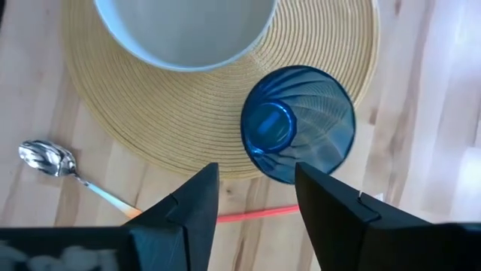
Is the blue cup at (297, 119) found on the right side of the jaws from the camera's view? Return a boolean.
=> true
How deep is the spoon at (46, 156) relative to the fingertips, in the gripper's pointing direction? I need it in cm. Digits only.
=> 13.9
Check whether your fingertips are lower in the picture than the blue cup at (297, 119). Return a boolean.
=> true
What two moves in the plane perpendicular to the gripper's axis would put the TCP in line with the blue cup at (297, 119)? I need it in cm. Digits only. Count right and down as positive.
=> 5.5, 2.6
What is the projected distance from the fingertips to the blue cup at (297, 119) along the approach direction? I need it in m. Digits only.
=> 0.170
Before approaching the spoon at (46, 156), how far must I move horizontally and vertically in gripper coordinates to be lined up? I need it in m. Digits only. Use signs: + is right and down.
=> -0.219, 0.059
